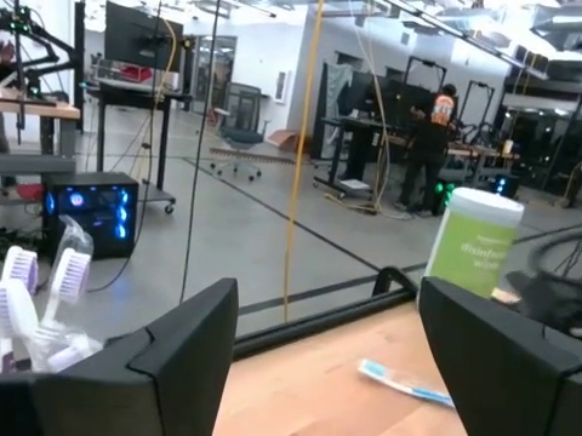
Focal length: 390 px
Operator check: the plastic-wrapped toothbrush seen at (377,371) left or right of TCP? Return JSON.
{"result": "right"}

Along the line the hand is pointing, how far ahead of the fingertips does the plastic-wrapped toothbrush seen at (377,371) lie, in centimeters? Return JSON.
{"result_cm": 30.2}

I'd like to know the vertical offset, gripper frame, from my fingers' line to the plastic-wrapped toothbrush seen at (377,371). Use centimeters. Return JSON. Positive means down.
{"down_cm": 28.9}

